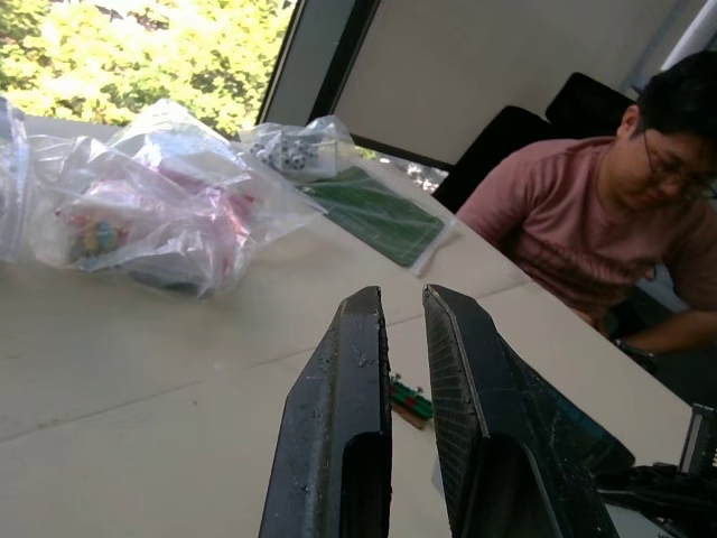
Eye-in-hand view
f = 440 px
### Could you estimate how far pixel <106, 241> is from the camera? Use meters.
0.312

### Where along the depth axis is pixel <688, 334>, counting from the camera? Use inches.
37.1

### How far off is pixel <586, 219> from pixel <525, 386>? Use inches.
36.5

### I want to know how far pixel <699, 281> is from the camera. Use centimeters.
91.7

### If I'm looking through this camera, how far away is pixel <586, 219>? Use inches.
34.7

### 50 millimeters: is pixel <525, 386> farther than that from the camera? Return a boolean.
True

